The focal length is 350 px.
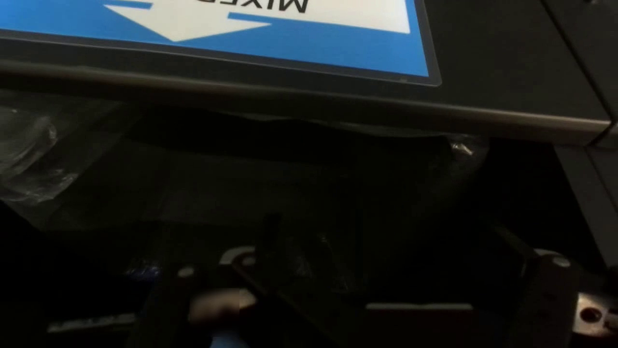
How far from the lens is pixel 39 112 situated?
28.2 centimetres

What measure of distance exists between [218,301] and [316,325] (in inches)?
1.69

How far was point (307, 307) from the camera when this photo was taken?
0.281ft

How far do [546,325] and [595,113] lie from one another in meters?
0.167

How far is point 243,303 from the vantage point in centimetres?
11.3

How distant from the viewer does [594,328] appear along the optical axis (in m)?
0.114

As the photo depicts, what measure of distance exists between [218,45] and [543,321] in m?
0.185

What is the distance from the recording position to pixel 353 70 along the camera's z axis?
0.631 feet

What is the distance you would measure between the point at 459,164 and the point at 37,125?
33.0 centimetres

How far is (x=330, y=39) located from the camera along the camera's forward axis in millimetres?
206

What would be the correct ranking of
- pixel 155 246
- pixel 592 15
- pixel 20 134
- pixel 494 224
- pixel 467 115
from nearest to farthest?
pixel 494 224, pixel 467 115, pixel 592 15, pixel 20 134, pixel 155 246

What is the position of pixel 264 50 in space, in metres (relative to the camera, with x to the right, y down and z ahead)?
(-0.025, -0.069, 0.194)

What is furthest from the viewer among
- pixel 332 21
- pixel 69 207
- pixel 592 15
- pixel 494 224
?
pixel 69 207

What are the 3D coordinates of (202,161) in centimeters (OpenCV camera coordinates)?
(-15.6, -2.1, 51.1)

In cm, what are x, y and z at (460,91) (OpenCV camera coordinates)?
(8.1, -4.6, 19.2)

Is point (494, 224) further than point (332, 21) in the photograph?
No

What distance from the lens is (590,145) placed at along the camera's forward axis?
0.202 m

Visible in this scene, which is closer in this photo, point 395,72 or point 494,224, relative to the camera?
point 494,224

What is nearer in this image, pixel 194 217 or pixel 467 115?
pixel 467 115

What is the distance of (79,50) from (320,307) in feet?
0.605

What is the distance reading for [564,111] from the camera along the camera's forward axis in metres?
0.192

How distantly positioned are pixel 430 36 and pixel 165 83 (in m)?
0.157

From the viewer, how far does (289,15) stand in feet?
0.707
